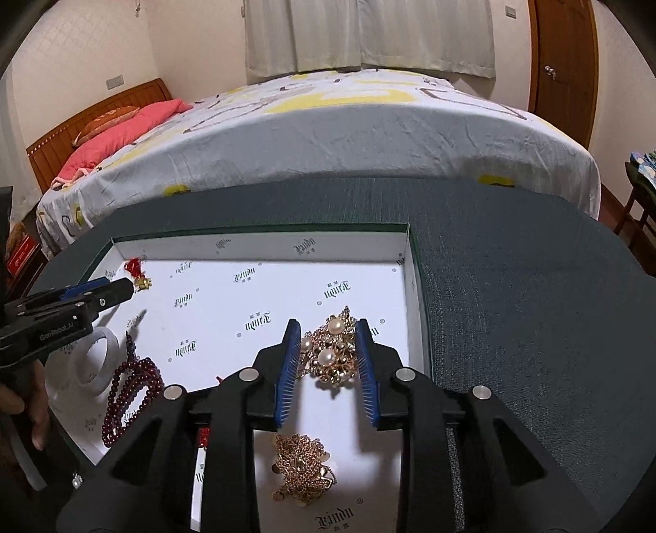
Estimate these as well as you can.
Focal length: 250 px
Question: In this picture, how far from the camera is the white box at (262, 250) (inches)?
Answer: 7.9in

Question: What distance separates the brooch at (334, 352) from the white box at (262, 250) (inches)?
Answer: 4.3in

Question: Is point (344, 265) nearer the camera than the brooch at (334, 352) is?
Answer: Nope

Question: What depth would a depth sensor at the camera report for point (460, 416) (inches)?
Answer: 2.4in

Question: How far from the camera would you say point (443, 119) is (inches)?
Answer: 11.3in

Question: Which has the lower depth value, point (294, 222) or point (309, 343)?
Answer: Point (309, 343)

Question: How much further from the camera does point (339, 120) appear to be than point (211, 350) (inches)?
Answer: 6.7in

